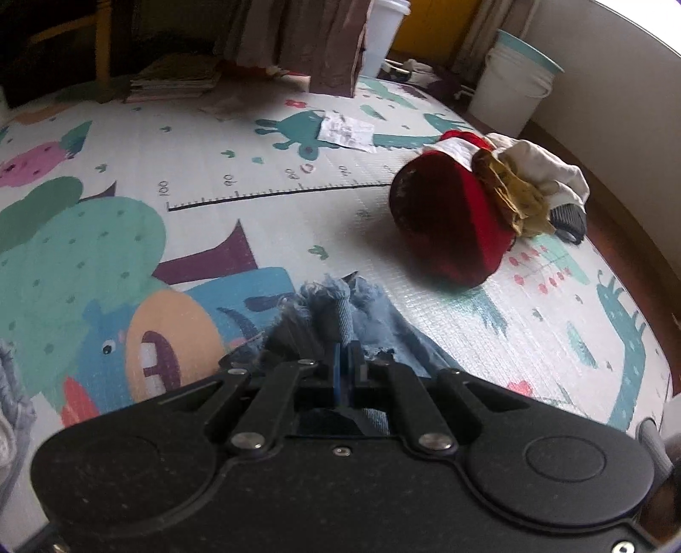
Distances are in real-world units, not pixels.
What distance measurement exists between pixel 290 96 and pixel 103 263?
630 mm

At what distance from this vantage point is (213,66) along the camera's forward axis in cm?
66.2

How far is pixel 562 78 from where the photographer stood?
1071mm

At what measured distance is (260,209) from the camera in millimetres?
413

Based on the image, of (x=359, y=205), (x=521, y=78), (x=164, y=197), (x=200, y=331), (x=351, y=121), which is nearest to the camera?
(x=200, y=331)

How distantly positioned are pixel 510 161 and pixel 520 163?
20mm

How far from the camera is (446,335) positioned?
366 mm

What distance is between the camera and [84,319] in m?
0.24

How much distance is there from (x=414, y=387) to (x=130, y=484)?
7.7cm

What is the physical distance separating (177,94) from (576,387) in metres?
0.98

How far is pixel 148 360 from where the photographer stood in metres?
0.25

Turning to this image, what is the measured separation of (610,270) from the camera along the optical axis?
0.69 m

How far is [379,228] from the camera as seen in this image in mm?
455

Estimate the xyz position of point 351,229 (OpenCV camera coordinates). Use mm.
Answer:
(14, -65, 436)

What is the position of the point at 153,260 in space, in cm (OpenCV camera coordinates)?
(-21.4, -1.8, 31.5)

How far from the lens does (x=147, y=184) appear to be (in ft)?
1.27

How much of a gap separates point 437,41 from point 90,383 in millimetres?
1880

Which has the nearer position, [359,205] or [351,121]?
[359,205]

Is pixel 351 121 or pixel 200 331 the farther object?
pixel 351 121

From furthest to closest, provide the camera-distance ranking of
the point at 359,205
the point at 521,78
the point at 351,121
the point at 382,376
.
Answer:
the point at 521,78, the point at 351,121, the point at 359,205, the point at 382,376

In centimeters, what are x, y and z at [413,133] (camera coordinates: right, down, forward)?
(19.0, -37.5, 76.0)

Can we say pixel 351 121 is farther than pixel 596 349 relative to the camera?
Yes

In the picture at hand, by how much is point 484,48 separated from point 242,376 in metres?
1.90
